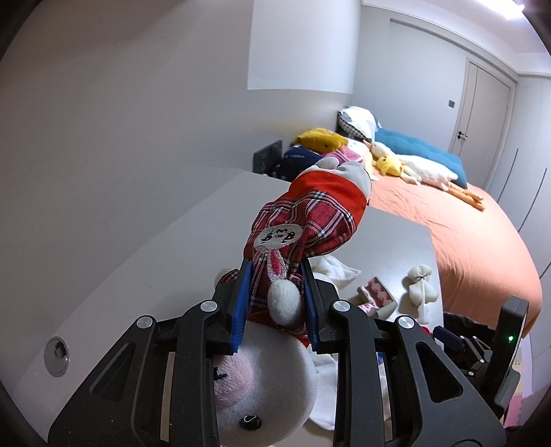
Give me the range from the camera to the stuffed rabbit seen at column 303, row 227.
=> ~124 mm
Please compute the straight-line distance between pixel column 394, row 104 and pixel column 355, row 200.
=> ~2990 mm
